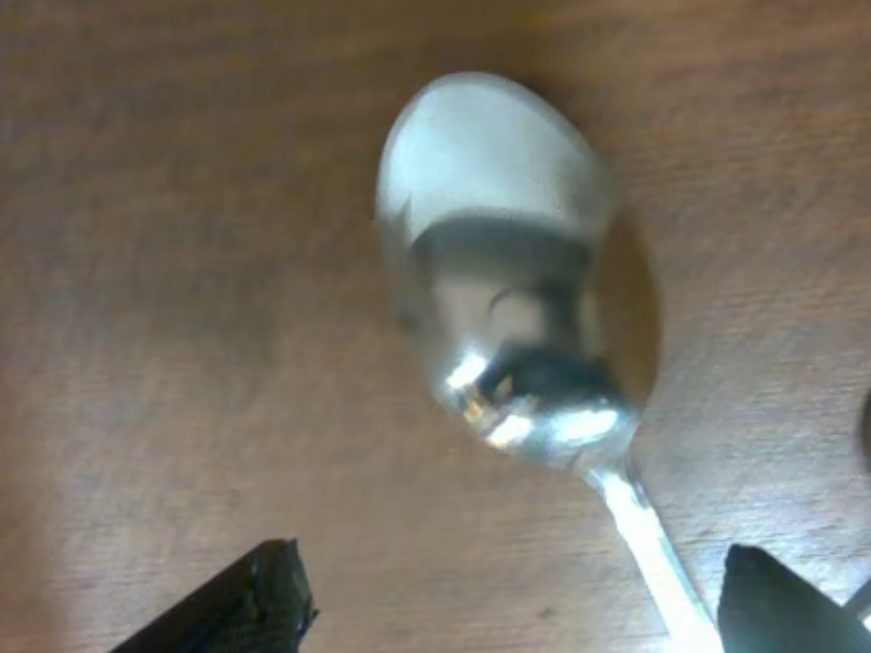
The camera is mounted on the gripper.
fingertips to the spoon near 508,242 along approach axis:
33 mm.
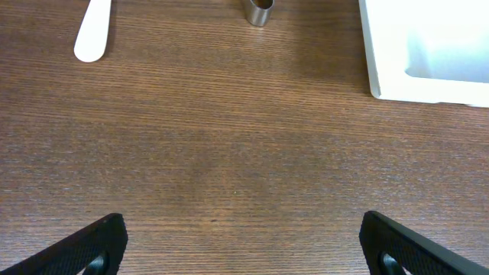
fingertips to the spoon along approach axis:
134 mm.
